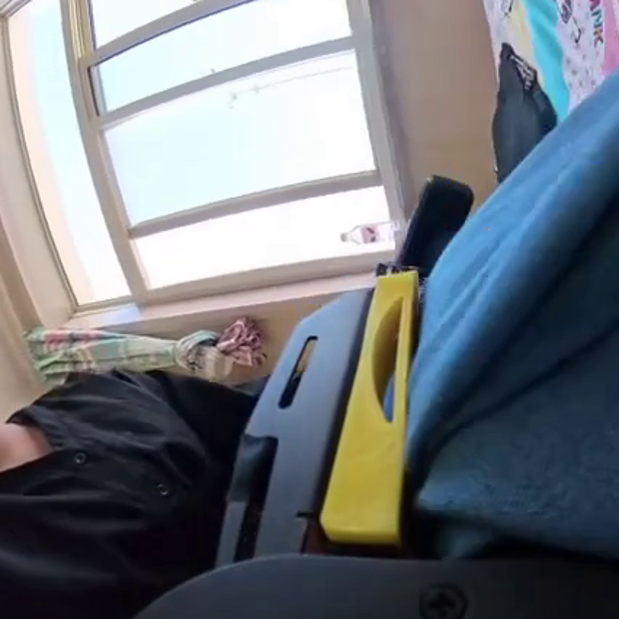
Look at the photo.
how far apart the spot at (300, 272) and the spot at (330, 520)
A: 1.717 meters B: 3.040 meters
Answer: A
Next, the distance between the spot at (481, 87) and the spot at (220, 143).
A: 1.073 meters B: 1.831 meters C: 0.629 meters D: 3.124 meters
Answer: A
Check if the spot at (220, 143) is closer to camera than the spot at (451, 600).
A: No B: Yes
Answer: A
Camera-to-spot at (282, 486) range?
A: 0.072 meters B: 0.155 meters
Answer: A
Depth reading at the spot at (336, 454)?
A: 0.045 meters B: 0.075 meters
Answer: B
